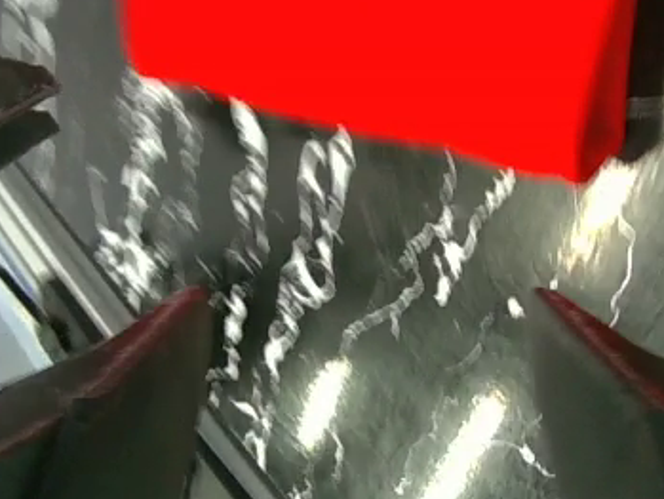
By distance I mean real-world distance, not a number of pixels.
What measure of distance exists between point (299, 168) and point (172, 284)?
5.79 inches

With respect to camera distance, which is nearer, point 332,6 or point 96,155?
point 332,6

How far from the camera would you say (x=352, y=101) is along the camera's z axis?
0.904 ft

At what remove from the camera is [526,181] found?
0.250 meters

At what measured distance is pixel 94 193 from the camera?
1.608 feet

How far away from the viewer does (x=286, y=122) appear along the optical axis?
1.092 ft

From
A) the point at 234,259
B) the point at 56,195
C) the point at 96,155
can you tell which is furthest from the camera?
the point at 56,195

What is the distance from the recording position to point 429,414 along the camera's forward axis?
31.3cm

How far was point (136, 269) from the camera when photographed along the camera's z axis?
473 mm

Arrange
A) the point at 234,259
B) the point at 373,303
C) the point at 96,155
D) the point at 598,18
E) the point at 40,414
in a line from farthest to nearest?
1. the point at 96,155
2. the point at 234,259
3. the point at 373,303
4. the point at 598,18
5. the point at 40,414

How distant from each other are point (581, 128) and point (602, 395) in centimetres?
12.1

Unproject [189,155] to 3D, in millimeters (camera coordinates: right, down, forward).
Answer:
(-75, -50, 397)

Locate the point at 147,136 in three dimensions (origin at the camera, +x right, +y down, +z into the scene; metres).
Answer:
(-0.104, -0.064, 0.424)

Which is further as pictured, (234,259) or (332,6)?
(234,259)

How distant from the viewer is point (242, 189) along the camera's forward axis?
0.370 metres

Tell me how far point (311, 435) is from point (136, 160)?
0.188 m

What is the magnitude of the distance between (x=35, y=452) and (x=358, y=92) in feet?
0.704

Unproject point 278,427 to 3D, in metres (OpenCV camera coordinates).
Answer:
(-0.027, 0.093, 0.399)

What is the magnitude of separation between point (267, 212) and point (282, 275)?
3.1 cm

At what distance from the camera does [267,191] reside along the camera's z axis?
1.168 ft

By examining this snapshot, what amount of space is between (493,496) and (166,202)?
0.781 feet

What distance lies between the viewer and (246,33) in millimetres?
310

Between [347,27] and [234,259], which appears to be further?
[234,259]
